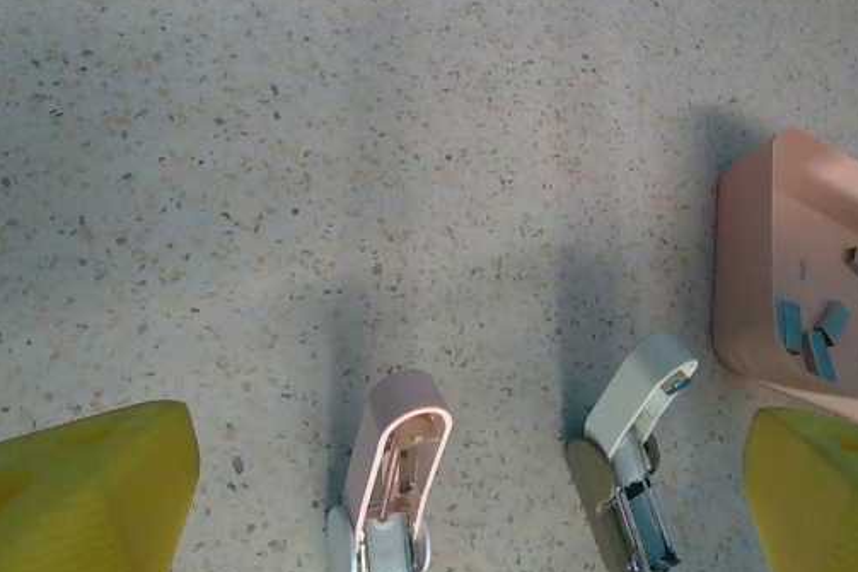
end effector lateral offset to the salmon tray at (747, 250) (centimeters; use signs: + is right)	13.6
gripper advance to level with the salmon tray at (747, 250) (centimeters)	21.1
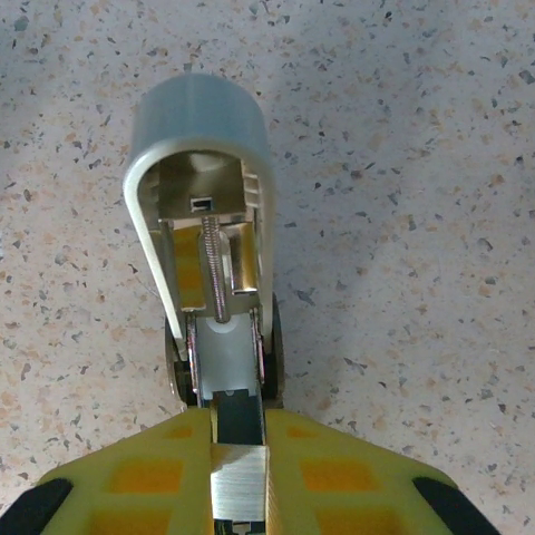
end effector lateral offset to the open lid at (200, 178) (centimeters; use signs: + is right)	-0.7
